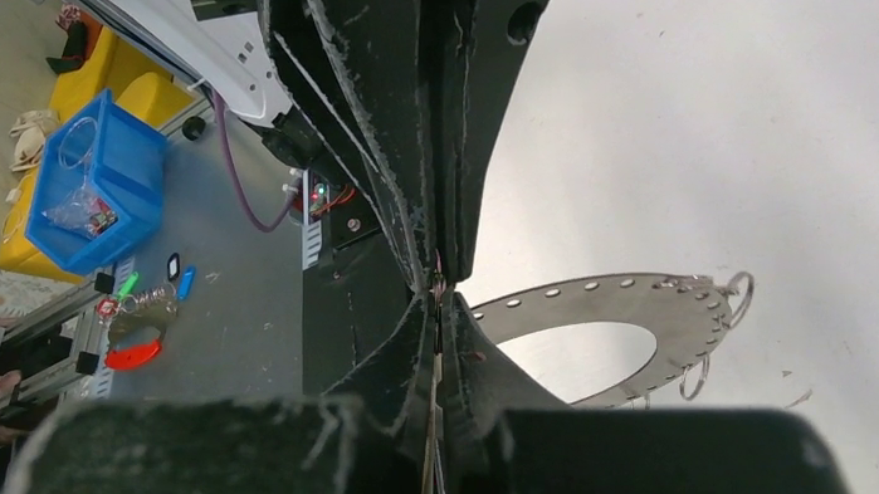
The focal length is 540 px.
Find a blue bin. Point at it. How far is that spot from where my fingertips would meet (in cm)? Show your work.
Where the fingertips would meet: pixel (439, 303), depth ≈ 14.9 cm
Blue bin: pixel (127, 145), depth ≈ 81.5 cm
Ahead = object depth − fingertip depth = 81.5 − 14.9 = 66.6 cm
Right of the fingertips ≈ -47.8 cm
Down from the fingertips ≈ -15.9 cm
Total distance = √(ahead² + right² + down²) = √(66.6² + (-47.8)² + (-15.9)²) = 83.5 cm
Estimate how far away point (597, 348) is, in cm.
39.5
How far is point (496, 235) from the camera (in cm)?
48.4
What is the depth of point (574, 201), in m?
0.46
